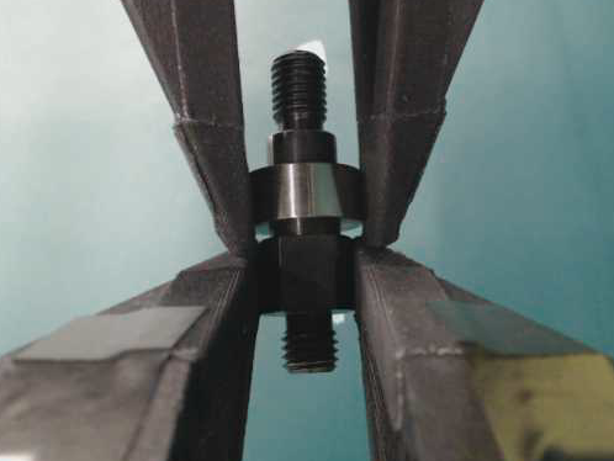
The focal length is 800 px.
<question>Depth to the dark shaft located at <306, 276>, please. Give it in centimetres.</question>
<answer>about 14.4 cm</answer>
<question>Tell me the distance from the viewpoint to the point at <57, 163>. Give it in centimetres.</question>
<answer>about 26.8 cm</answer>
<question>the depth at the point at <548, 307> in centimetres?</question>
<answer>about 23.6 cm</answer>
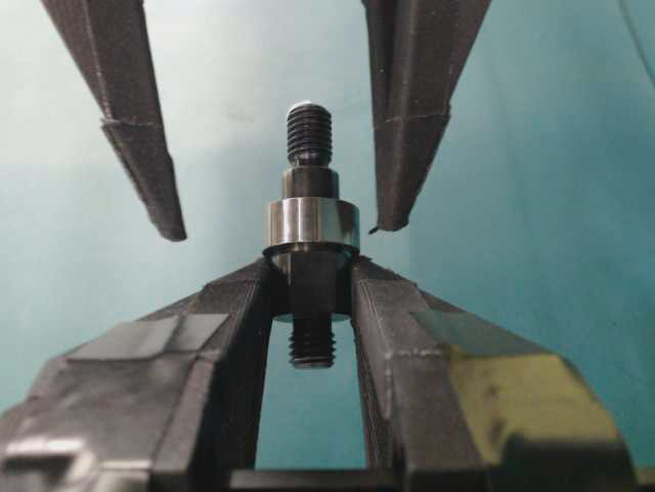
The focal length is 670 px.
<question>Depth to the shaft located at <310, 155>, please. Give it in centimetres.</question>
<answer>about 15.9 cm</answer>
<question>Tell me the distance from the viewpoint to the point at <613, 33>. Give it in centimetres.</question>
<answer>about 29.7 cm</answer>
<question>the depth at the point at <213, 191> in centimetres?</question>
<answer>about 26.4 cm</answer>
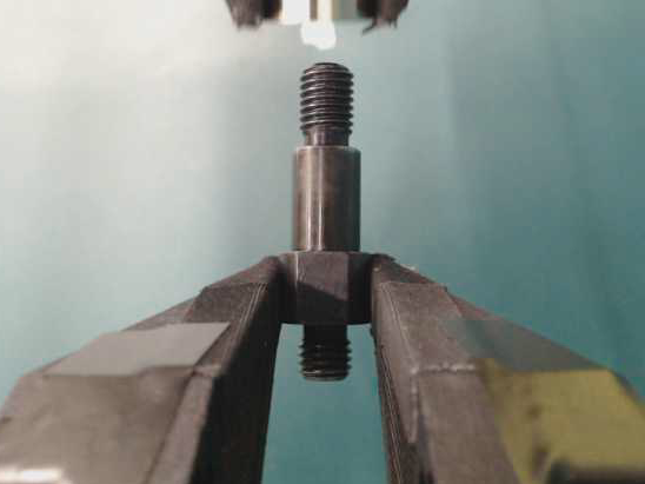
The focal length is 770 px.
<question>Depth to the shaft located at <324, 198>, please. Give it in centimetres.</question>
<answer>about 15.4 cm</answer>
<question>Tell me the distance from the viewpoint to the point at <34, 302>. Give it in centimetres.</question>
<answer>about 23.5 cm</answer>
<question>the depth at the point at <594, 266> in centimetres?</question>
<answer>about 23.3 cm</answer>
